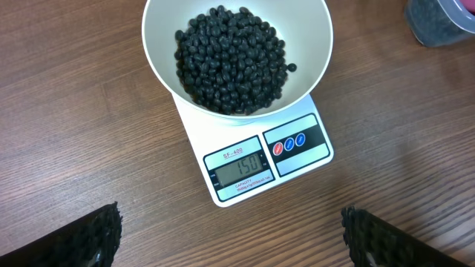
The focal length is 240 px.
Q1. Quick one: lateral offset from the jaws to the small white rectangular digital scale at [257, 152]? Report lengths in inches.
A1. 0.9 inches right, more or less.

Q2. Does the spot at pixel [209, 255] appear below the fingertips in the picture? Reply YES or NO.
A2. YES.

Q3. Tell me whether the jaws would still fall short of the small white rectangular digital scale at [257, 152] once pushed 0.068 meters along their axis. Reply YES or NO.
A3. YES

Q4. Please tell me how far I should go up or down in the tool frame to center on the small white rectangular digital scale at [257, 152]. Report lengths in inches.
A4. Shift 2.7 inches down.

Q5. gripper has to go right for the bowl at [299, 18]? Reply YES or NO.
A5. YES

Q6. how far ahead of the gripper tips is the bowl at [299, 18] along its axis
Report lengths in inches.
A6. 8.2 inches from the fingertips.

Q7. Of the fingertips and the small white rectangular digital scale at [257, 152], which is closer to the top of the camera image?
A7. The small white rectangular digital scale at [257, 152] is closer to the top edge than the fingertips.

